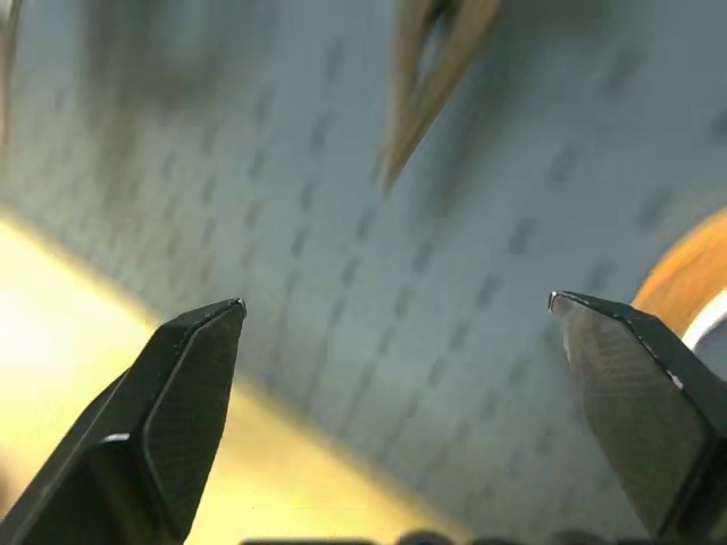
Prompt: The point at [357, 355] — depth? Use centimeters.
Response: Approximately 20.4 cm.

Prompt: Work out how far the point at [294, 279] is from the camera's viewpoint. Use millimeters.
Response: Approximately 199 mm.

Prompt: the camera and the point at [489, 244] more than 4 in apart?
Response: Yes.

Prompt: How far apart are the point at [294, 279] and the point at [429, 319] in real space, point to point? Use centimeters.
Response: Approximately 6.3 cm.

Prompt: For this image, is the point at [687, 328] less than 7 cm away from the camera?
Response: No.

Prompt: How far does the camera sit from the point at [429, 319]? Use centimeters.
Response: Approximately 17.3 cm.

